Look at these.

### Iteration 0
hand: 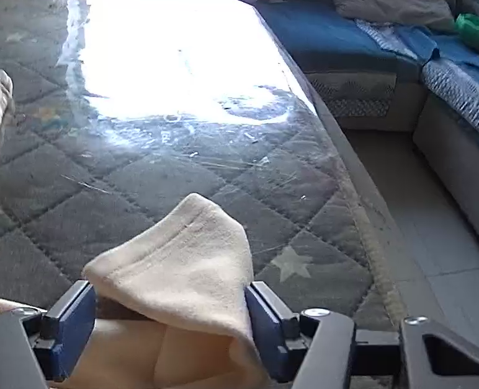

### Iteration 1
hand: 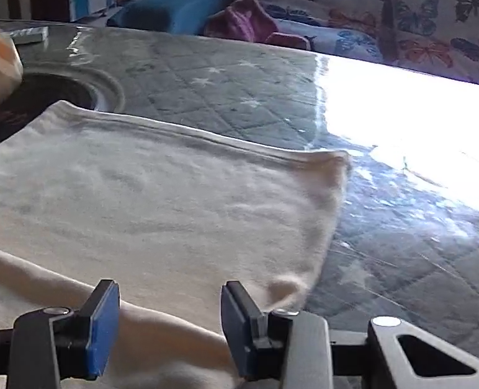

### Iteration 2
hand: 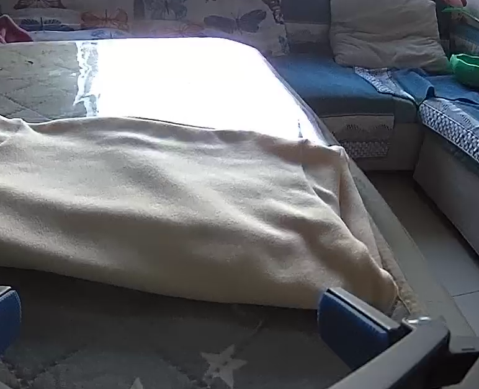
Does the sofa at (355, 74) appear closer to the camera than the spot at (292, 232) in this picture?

No

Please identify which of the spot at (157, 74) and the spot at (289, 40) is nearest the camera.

The spot at (157, 74)

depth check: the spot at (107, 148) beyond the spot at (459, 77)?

No

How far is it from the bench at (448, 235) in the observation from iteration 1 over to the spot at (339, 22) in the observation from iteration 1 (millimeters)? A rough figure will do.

About 1608 millimetres

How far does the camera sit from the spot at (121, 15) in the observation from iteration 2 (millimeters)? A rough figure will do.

About 1778 millimetres

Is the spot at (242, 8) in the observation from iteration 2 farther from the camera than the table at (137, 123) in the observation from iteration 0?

Yes

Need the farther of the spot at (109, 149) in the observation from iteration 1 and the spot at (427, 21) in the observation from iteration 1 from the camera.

The spot at (427, 21) in the observation from iteration 1

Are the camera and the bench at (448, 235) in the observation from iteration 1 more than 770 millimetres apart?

No

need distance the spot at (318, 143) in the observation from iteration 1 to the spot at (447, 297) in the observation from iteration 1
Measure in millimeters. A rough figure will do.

About 195 millimetres

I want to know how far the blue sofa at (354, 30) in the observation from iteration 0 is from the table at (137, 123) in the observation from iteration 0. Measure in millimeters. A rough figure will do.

About 1551 millimetres

